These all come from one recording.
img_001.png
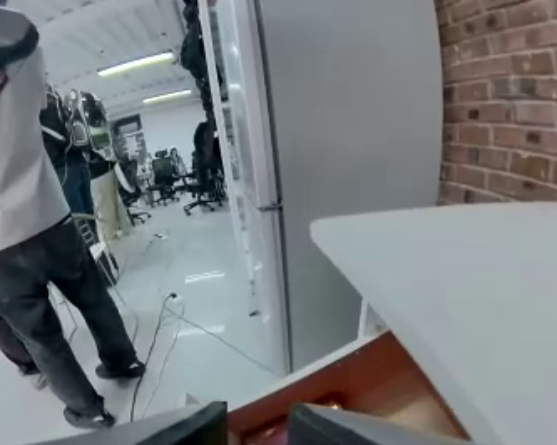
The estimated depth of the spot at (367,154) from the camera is 63.2 centimeters.
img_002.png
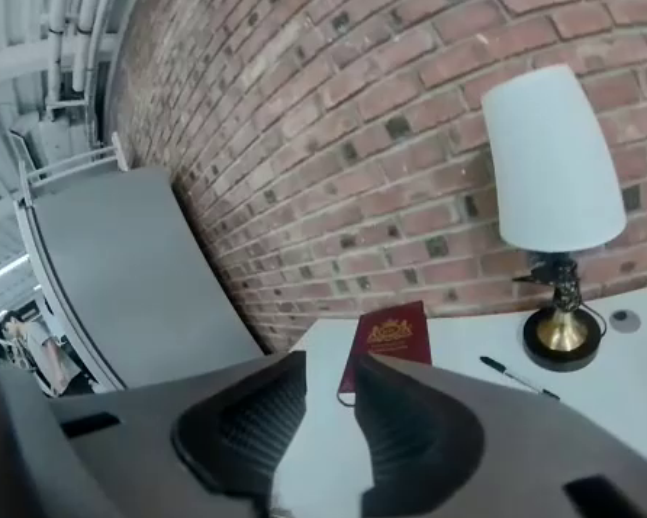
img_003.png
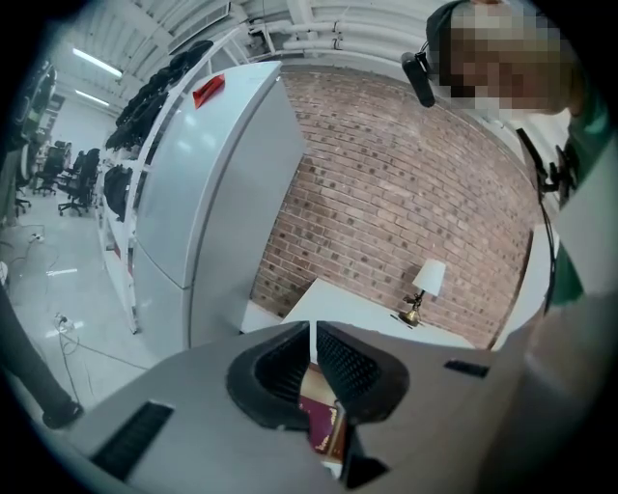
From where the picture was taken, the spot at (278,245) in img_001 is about 64.5 centimeters away.
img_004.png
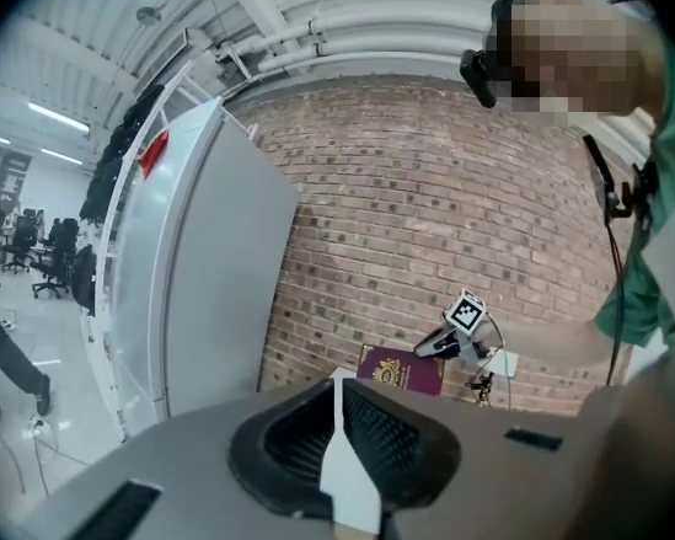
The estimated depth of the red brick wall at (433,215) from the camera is 75.2 centimeters.
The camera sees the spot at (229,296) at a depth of 57.5 centimeters.
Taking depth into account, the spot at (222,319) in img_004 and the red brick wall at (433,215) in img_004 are 93.1 centimeters apart.
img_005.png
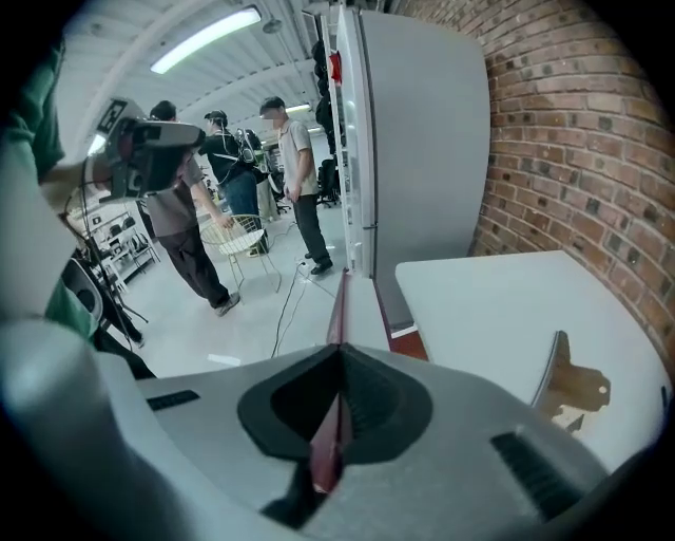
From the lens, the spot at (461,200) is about 52.3 centimeters away.
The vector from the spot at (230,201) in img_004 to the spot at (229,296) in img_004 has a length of 31.1 centimeters.
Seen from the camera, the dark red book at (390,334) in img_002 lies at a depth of 41.6 centimeters.
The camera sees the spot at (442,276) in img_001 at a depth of 15.8 centimeters.
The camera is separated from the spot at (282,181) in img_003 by 75.1 centimeters.
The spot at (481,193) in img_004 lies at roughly 69.8 centimeters from the camera.
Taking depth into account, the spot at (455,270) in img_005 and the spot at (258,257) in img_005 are 208.9 centimeters apart.
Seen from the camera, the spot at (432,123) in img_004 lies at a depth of 79.2 centimeters.
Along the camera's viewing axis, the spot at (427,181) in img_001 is 69.3 centimeters out.
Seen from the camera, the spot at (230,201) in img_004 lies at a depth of 50.6 centimeters.
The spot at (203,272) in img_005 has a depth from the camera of 94.4 centimeters.
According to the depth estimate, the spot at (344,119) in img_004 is 93.6 centimeters from the camera.
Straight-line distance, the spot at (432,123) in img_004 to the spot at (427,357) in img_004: 110.5 centimeters.
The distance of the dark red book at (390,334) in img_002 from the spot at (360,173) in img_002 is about 32.6 centimeters.
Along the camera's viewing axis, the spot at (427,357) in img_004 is 40.8 centimeters out.
